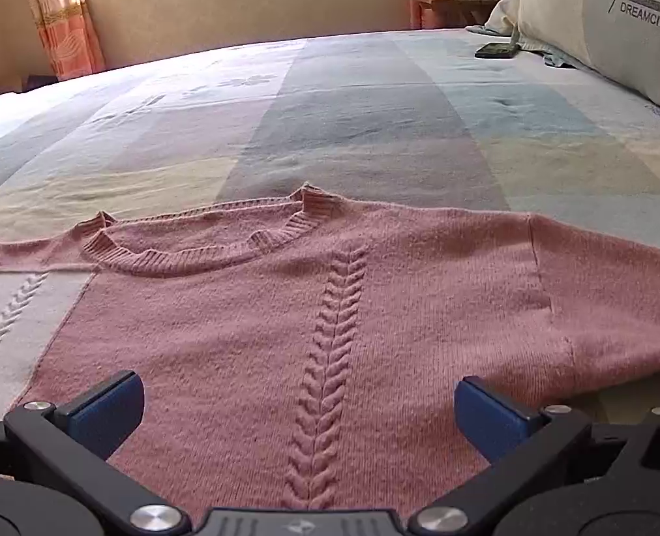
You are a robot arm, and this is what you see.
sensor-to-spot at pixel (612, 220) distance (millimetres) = 334
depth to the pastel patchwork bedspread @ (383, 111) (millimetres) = 566
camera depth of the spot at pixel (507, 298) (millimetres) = 259
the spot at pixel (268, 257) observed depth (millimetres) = 318
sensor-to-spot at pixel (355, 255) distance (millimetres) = 311
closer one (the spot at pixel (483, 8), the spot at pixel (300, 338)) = spot at pixel (300, 338)
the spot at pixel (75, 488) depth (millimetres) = 60
